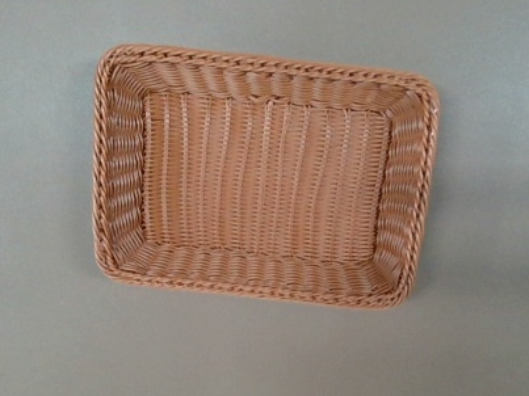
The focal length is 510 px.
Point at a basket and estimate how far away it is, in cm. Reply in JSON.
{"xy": [256, 176], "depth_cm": 57.9}
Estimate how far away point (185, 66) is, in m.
0.51
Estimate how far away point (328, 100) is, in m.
0.55
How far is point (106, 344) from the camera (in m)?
0.63
